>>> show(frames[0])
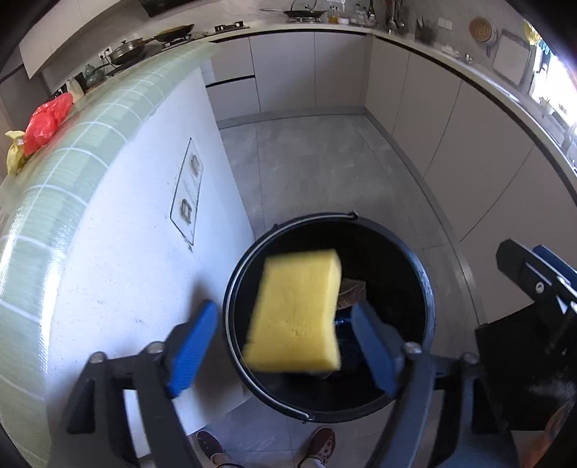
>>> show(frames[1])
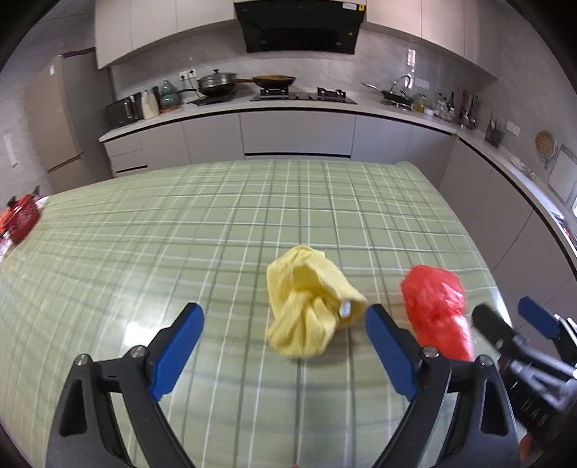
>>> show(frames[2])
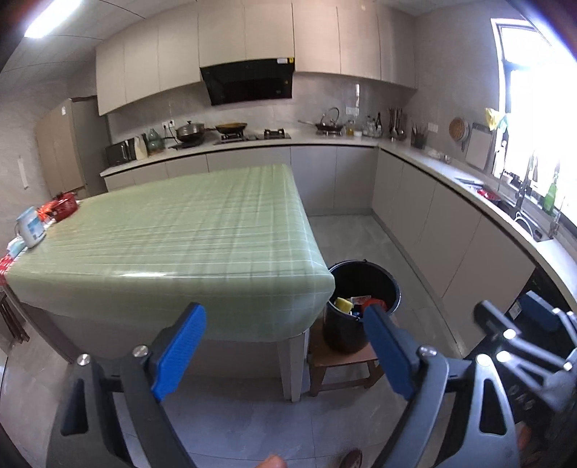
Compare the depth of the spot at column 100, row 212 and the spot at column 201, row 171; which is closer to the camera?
spot at column 100, row 212
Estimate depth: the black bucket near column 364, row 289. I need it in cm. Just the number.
71.7
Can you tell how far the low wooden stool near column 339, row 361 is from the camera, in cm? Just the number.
63.8
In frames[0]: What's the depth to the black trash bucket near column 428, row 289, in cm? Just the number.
22.6
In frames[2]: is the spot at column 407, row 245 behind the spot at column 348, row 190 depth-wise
No.
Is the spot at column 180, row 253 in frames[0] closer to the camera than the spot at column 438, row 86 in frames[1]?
Yes.
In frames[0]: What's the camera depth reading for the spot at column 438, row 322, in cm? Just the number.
77.3
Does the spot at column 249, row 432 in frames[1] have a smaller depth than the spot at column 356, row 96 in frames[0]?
Yes.
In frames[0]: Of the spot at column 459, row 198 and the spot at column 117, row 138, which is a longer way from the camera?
spot at column 459, row 198
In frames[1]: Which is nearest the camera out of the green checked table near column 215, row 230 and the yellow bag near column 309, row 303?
yellow bag
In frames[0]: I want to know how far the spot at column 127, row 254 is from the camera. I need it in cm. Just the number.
14.7
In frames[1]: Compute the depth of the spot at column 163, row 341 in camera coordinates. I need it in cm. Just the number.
7.1
